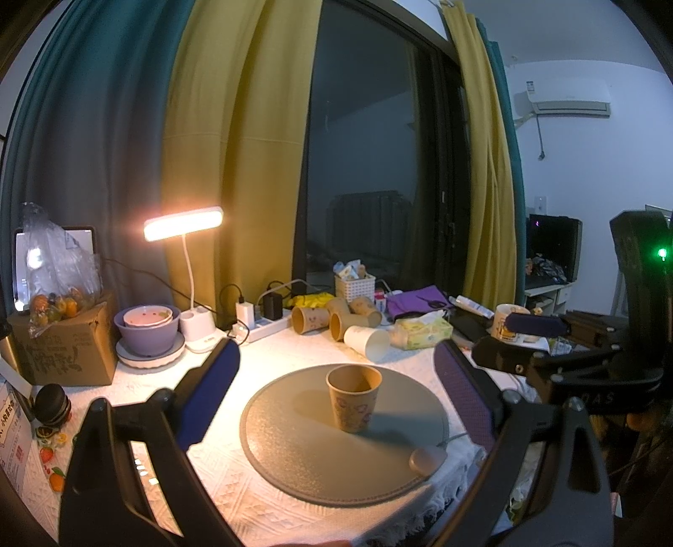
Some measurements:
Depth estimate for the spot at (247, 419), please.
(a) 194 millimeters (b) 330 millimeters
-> b
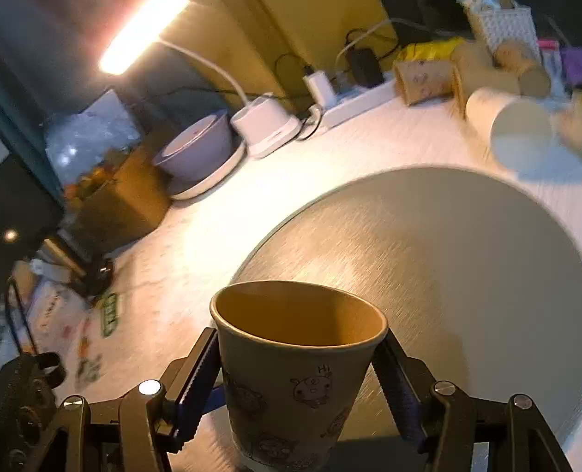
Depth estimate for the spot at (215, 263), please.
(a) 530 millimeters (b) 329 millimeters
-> b
